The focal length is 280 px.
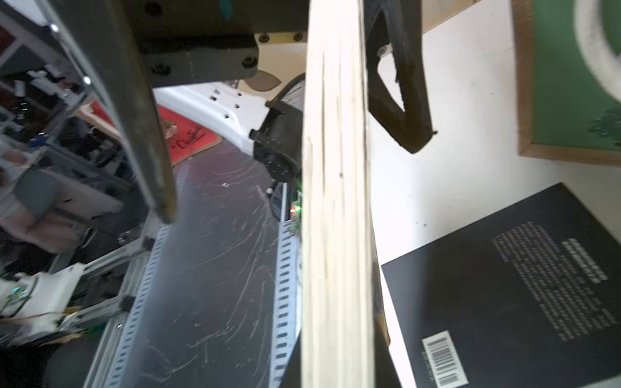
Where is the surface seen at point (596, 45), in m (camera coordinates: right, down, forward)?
(0.185, -0.089, 0.161)

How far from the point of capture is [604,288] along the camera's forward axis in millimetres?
223

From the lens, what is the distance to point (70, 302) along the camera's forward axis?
793mm

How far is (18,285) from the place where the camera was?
0.761m

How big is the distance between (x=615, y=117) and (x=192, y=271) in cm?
64.9

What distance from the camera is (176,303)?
1.838ft

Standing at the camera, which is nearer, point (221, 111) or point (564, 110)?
point (564, 110)

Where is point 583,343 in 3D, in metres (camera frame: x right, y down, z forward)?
(0.221, 0.113, 0.216)

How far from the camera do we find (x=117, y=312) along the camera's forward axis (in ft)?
2.082

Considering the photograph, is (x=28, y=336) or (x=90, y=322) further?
(x=28, y=336)

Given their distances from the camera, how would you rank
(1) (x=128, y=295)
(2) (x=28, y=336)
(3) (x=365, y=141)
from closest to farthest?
(3) (x=365, y=141) → (1) (x=128, y=295) → (2) (x=28, y=336)

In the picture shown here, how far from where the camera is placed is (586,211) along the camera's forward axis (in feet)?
0.828

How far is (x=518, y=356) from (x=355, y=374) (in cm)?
27.0

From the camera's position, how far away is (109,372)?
22.67 inches

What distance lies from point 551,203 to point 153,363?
2.058 ft

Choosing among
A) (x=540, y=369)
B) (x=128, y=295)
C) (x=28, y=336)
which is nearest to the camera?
(x=540, y=369)

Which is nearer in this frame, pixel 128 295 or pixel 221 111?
pixel 221 111

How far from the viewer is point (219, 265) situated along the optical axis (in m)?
0.541

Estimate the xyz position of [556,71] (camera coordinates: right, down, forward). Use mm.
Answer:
(214, -99, 222)

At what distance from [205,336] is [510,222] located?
462 mm

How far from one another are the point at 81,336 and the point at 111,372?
287mm

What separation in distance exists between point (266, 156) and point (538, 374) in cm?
34.7

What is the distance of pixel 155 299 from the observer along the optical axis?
1.982 feet
